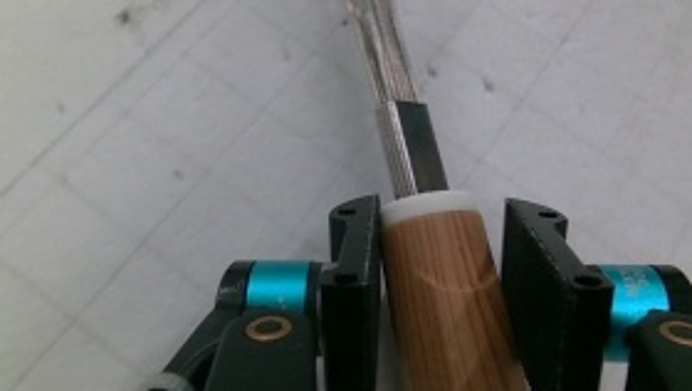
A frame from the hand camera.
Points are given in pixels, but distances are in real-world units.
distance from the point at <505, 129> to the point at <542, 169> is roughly 0.013 metres
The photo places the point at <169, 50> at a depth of 0.130 metres.
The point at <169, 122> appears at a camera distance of 0.122 metres.
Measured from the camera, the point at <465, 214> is 0.088 metres away.
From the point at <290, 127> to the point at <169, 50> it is 0.035 metres.
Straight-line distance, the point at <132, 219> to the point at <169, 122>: 0.023 metres.
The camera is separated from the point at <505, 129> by 0.124 metres.
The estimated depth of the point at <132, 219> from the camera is 0.113 metres.
